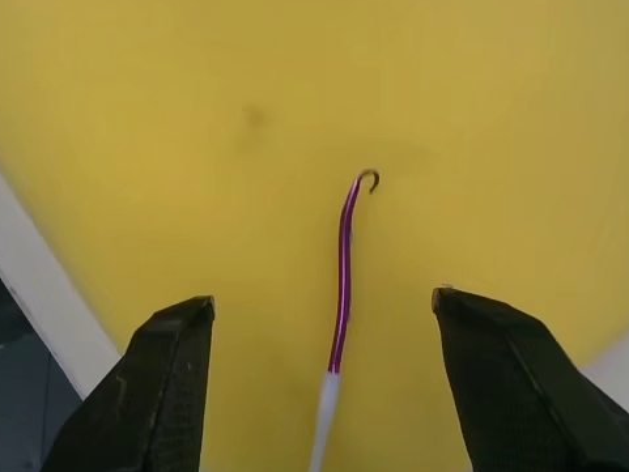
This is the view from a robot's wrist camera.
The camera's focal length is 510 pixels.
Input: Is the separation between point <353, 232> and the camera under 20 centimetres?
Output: yes
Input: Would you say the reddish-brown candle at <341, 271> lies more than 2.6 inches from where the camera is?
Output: yes
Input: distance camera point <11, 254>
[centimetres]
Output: 14.0 centimetres
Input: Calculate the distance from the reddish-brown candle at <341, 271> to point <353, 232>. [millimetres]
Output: 11 millimetres
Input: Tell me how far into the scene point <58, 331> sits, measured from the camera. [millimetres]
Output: 137 millimetres
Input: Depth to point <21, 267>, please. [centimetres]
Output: 13.9 centimetres
